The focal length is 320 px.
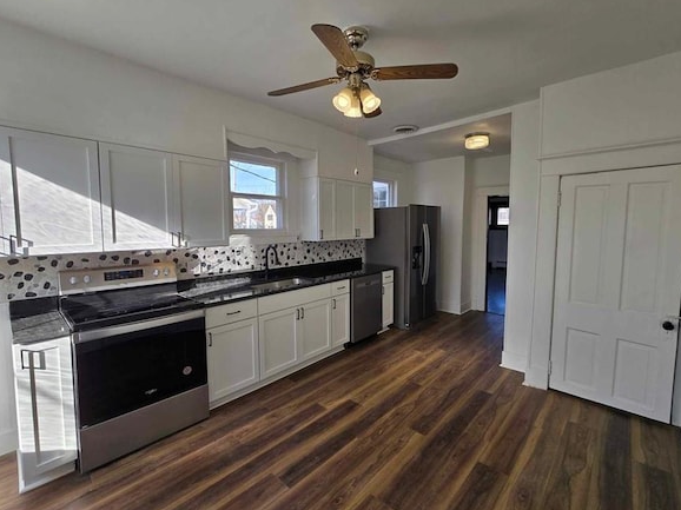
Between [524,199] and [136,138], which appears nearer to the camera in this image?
[136,138]

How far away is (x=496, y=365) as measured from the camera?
3347 millimetres

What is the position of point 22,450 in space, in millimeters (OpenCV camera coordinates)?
(-1759, 1082, 1827)

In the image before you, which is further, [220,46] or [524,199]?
[524,199]

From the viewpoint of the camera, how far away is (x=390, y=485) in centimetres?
188

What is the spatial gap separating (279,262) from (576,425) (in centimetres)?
308

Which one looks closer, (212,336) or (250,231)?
(212,336)

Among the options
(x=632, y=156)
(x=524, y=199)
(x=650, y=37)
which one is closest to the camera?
(x=650, y=37)

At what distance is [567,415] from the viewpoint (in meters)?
2.51

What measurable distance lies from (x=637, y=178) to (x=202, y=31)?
321 cm

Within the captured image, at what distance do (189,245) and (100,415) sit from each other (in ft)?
4.17

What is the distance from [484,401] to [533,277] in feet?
3.92

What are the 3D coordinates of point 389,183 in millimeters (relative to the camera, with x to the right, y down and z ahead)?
(837, -1232, 5373)

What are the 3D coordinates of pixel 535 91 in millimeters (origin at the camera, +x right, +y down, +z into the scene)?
(1721, -1447, 2736)

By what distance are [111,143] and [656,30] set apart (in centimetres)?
360

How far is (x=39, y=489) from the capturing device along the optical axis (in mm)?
1891

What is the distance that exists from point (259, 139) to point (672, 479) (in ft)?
12.9

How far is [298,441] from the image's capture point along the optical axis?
2.27 metres

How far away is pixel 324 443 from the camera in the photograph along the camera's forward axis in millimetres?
2242

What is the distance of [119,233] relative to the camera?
2315 mm

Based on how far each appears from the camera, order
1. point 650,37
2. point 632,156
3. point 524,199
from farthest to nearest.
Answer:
point 524,199, point 632,156, point 650,37

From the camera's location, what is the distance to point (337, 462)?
2070 mm

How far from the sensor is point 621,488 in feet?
6.01
